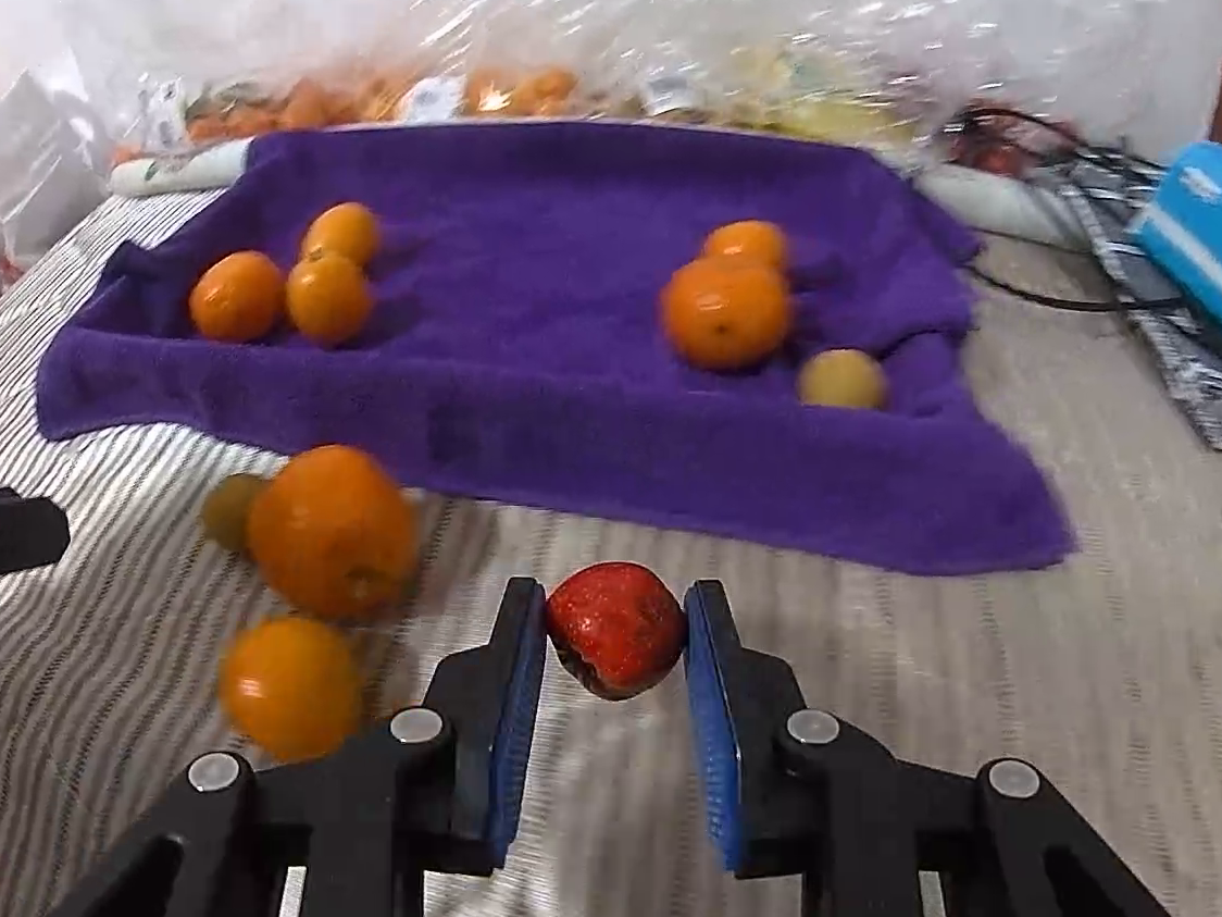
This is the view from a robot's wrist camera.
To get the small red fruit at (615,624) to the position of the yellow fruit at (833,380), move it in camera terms 3 inches right, 2 inches up and 3 inches forward.
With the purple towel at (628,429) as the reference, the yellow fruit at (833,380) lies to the right in the picture.
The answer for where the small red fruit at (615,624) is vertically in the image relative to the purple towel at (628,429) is down.
